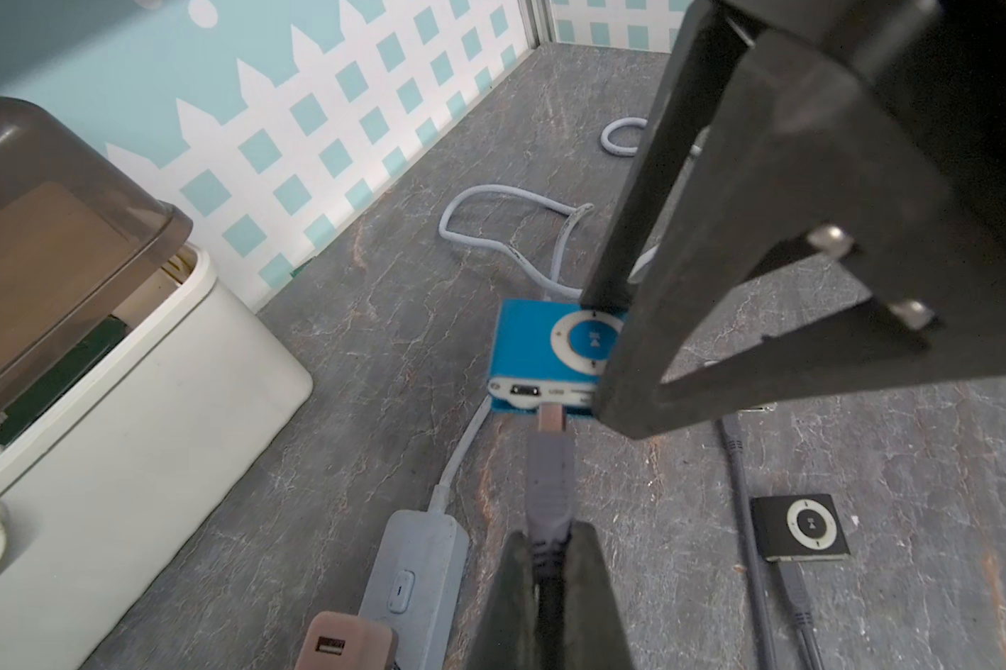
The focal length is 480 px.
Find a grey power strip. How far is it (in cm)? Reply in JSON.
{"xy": [423, 549], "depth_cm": 26.1}
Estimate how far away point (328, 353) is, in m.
0.400
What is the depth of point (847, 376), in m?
0.088
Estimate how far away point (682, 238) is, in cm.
8.1
